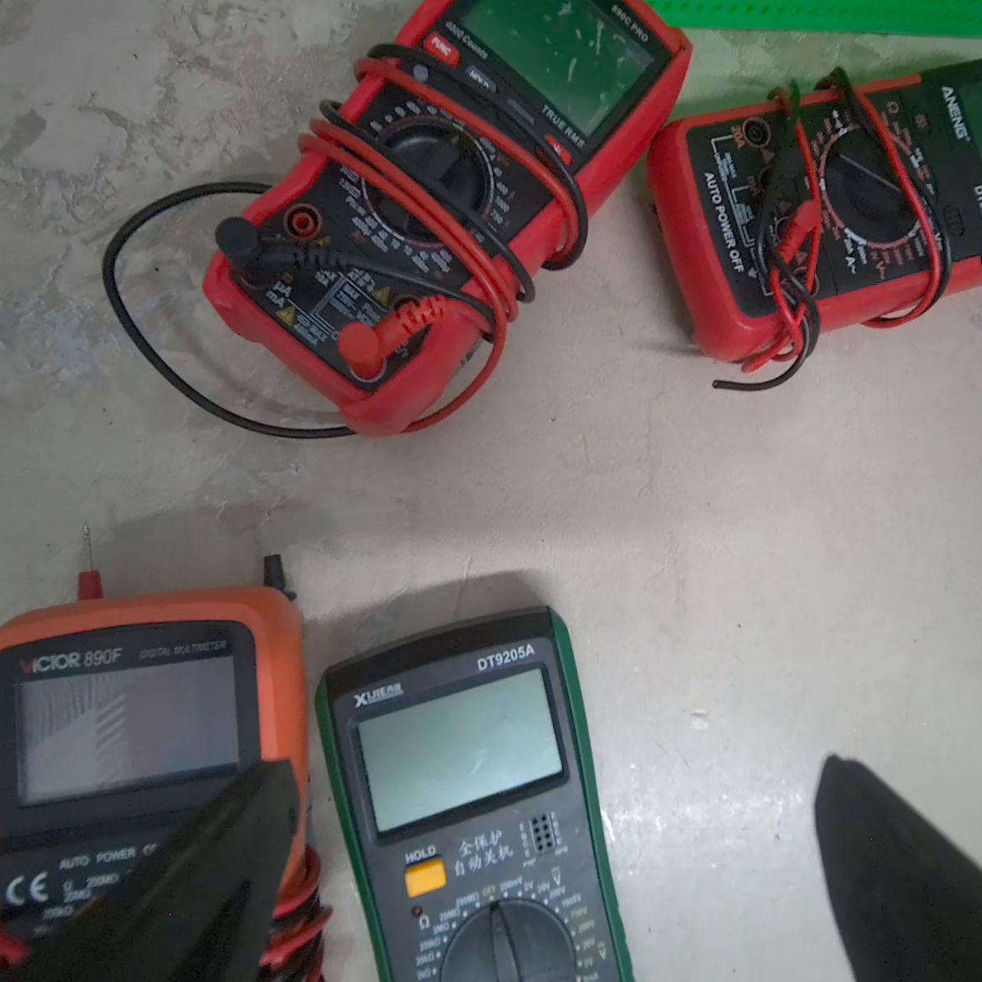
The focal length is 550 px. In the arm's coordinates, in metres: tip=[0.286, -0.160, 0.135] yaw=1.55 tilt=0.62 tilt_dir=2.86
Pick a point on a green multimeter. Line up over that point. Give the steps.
Green multimeter: at (450, 718)
Spot straight below the gripper: (510, 674)
Error right in the picture ≈ -0.019 m
Error up in the picture ≈ -0.012 m
Picture right, in the arm's axes = (cos(yaw), sin(yaw)) = (cos(1.55), sin(1.55)) = (0.021, 1.000)
Picture up, in the arm's axes = (-sin(yaw), cos(yaw)) = (-1.000, 0.021)
Move = error right * picture right + error up * picture up = -0.019 * (0.021, 1.000) + (-0.012) * (-1.000, 0.021) = (0.012, -0.019) m
Goal = tip + move = (0.286, -0.160) + (0.012, -0.019) = (0.298, -0.179) m
Length of the move = sqrt(0.012^2 + (-0.019)^2) = 0.022 m
Already lined up (within 0.02 m)? 0.022 >= 0.02, so no
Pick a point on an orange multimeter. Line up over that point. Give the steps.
Orange multimeter: at (134, 697)
Spot straight below the gripper: (510, 674)
Error right in the picture ≈ -0.105 m
Error up in the picture ≈ 0.001 m
Picture right, in the arm's axes = (cos(yaw), sin(yaw)) = (cos(1.55), sin(1.55)) = (0.021, 1.000)
Picture up, in the arm's axes = (-sin(yaw), cos(yaw)) = (-1.000, 0.021)
Move = error right * picture right + error up * picture up = -0.105 * (0.021, 1.000) + 0.001 * (-1.000, 0.021) = (-0.003, -0.105) m
Goal = tip + move = (0.286, -0.160) + (-0.003, -0.105) = (0.283, -0.265) m
Length of the move = sqrt((-0.003)^2 + (-0.105)^2) = 0.105 m
Already lined up (within 0.02 m)? 0.105 >= 0.02, so no
